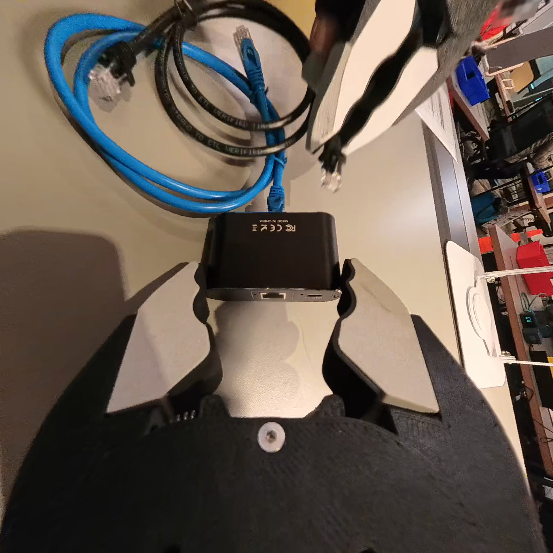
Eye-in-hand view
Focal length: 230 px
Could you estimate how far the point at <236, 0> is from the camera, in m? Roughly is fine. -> The point at <236, 0> sits about 0.16 metres away.
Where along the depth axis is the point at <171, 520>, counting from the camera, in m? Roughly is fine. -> Close to 0.04 metres.
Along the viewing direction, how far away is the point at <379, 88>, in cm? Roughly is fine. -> Approximately 16 centimetres.
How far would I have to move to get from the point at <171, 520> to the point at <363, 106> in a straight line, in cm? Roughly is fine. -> Approximately 21 centimetres.
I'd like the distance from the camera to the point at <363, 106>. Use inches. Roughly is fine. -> 6 inches.
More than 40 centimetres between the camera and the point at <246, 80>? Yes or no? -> No
